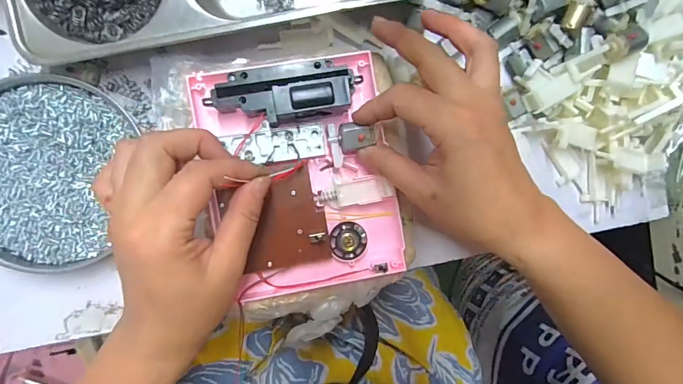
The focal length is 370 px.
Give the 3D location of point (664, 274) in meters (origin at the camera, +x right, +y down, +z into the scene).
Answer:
(0.320, 0.082, 0.373)

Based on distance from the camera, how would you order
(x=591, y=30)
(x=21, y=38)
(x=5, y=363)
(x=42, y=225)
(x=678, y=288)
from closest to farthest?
(x=21, y=38)
(x=42, y=225)
(x=591, y=30)
(x=678, y=288)
(x=5, y=363)

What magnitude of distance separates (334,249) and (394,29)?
157mm

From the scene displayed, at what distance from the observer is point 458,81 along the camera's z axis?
22.6 cm

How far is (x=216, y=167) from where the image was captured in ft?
0.676

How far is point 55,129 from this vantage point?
273mm

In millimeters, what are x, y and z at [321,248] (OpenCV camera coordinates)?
(-15, 42, 276)

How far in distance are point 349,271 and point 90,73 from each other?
0.789 ft

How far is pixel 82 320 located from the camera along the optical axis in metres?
0.291

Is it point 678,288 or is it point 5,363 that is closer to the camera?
point 678,288

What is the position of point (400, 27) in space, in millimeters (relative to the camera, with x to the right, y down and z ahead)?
(37, -104, 239)

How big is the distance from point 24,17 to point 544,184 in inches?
16.41

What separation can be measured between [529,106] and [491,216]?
14.5cm

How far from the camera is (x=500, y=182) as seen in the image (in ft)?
0.696

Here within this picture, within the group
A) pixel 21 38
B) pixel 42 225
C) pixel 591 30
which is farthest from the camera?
pixel 591 30

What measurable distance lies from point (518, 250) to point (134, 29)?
0.286 m

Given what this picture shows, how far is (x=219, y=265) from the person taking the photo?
0.686ft

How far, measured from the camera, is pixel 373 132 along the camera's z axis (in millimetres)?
259

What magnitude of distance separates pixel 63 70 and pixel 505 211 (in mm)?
316

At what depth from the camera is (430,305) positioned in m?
0.414

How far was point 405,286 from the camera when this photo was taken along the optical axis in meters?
0.404

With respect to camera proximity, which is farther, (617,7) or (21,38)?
(617,7)

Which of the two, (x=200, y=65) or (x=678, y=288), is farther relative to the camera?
(x=678, y=288)
